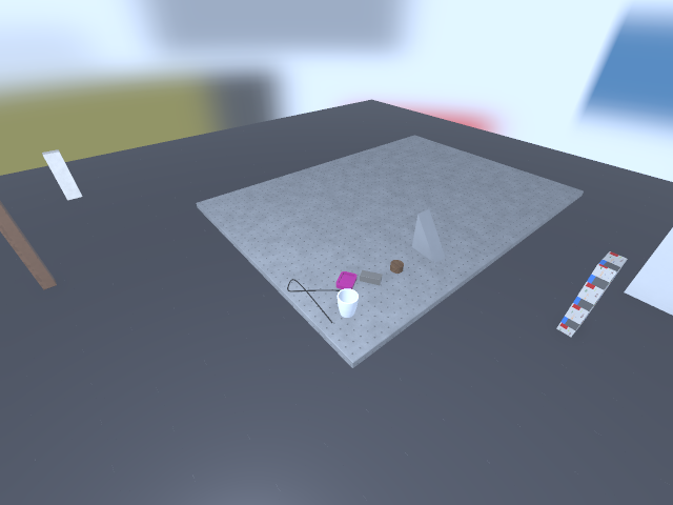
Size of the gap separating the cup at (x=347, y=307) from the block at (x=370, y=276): 127 mm
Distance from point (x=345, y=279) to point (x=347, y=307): 188 mm
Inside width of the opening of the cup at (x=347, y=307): 58 mm
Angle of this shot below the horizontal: 38 deg
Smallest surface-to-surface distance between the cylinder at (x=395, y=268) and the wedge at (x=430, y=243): 123 mm
